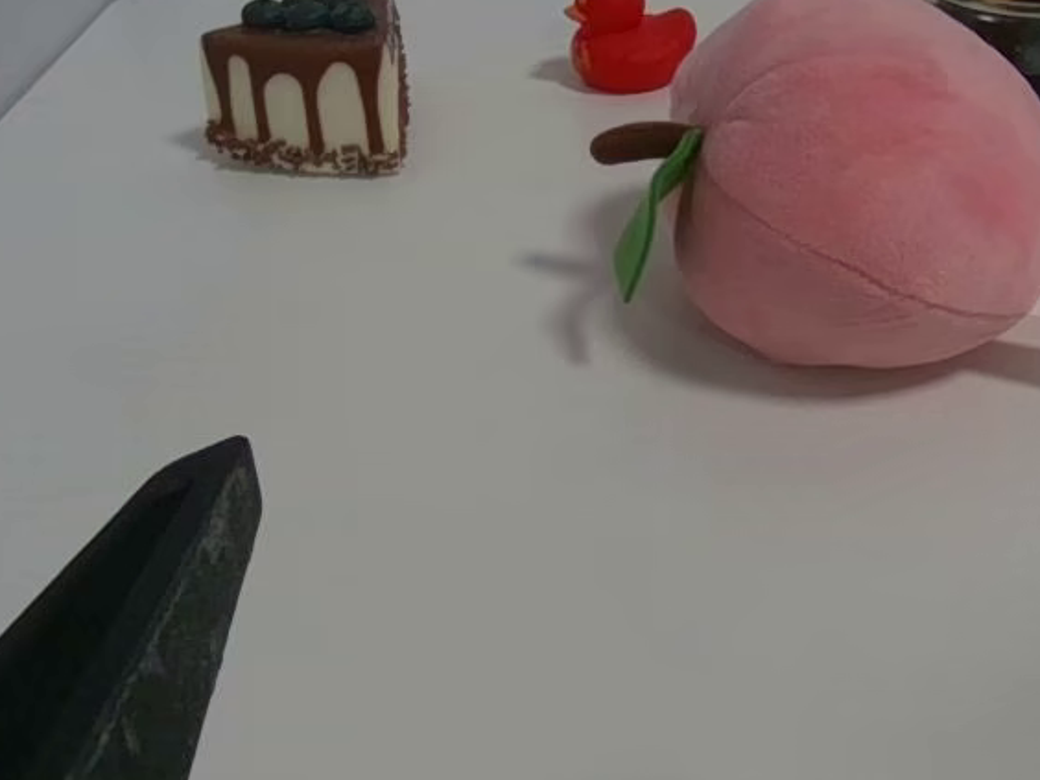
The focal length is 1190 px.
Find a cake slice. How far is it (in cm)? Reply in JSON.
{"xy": [303, 70], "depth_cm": 40.7}
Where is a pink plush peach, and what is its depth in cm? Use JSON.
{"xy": [876, 190], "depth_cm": 27.9}
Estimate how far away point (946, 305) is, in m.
0.289
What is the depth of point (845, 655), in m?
0.250
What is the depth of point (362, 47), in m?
0.400
